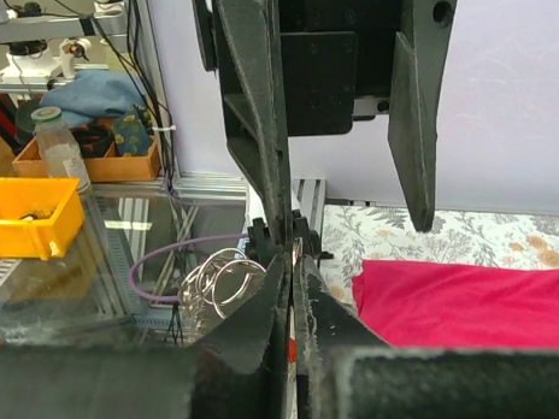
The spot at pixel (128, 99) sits 102.1 cm from the camera.
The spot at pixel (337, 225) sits 79.6 cm from the camera.
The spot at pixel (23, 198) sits 81.1 cm from the camera.
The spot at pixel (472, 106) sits 77.1 cm from the camera.
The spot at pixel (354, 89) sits 21.2 cm from the camera.
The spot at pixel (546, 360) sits 3.3 cm from the camera.
